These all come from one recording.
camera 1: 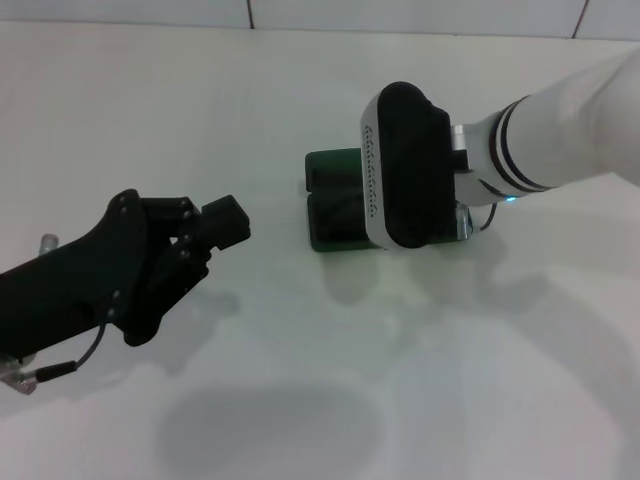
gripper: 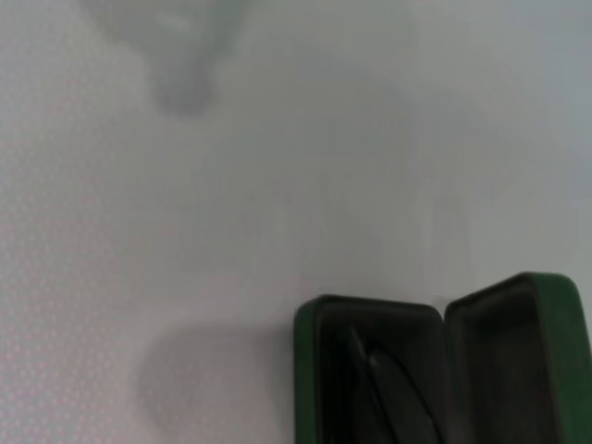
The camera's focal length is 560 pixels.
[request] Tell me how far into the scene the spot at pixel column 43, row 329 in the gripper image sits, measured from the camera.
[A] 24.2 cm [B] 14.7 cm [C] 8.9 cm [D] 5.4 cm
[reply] [B]
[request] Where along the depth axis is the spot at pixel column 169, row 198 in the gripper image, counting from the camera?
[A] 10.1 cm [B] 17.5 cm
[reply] [B]
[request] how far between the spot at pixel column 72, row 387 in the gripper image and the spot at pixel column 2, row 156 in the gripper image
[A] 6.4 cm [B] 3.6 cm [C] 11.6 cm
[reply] [A]
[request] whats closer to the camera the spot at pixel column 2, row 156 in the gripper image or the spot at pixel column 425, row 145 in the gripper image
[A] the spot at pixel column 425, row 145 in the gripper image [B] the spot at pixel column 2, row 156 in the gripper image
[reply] [B]
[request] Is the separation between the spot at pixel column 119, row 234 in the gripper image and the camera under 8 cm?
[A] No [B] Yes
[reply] [A]
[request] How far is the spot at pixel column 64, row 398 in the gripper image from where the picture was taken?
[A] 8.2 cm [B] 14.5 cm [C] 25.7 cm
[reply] [B]
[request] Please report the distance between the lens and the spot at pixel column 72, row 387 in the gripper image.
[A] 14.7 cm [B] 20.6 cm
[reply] [A]
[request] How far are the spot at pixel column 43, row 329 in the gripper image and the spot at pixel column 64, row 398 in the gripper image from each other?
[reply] 1.8 cm
